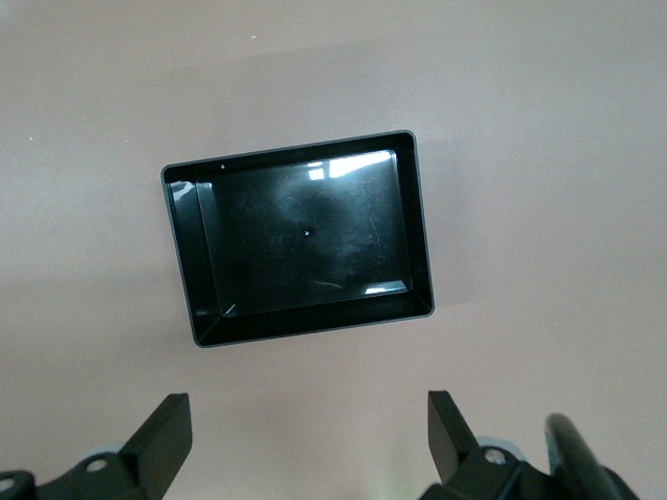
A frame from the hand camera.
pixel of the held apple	not visible
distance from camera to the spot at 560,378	64 centimetres
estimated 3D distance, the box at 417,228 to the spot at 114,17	52 centimetres
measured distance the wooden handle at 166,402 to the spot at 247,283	not in view
